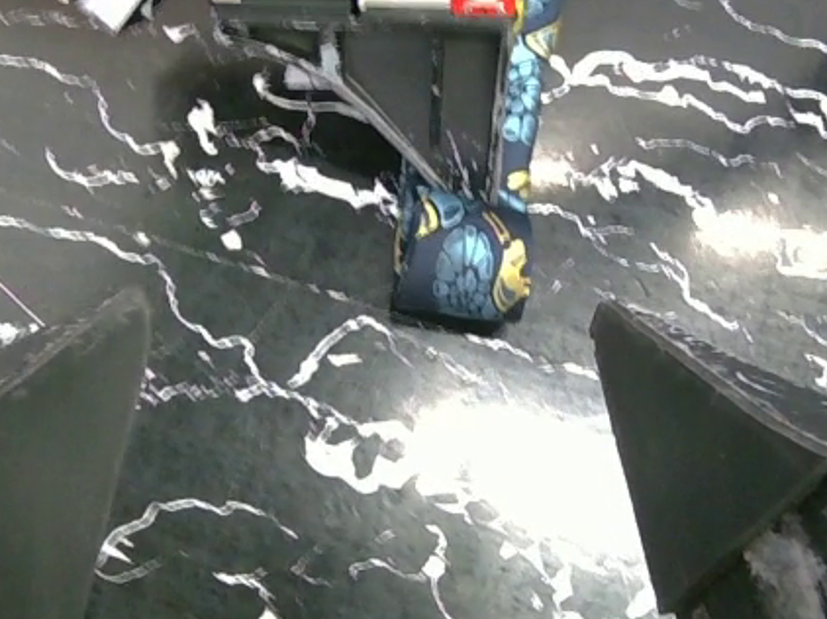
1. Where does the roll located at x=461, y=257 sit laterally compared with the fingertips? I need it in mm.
right: 27
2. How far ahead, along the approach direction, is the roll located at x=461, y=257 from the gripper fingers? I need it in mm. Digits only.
77
